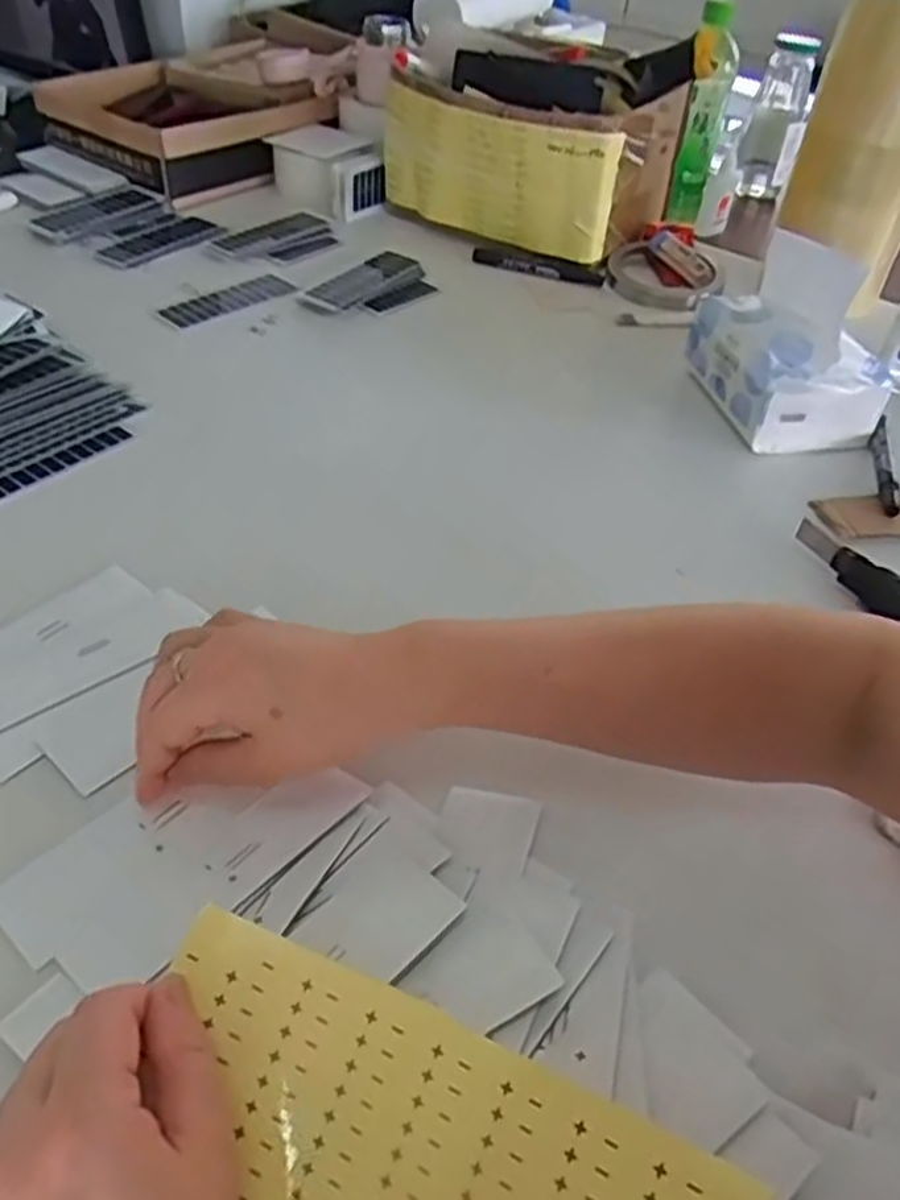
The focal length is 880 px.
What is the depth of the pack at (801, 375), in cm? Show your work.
Endpoints: (689, 374), (889, 374)
Actual span: about 15.6 cm
Span in pixels = 889 - 689 = 200 px
Distance from the camera = focal length * actual span / span in pixels = 880 * 15.6 / 200 = 68.6 cm
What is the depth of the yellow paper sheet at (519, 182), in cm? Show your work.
Endpoints: (384, 146), (613, 198)
Actual span: about 23.0 cm
Span in pixels = sqrt((613 - 384)^2 + (198 - 146)^2) = 235 px
Distance from the camera = focal length * actual span / span in pixels = 880 * 23.0 / 235 = 86.1 cm
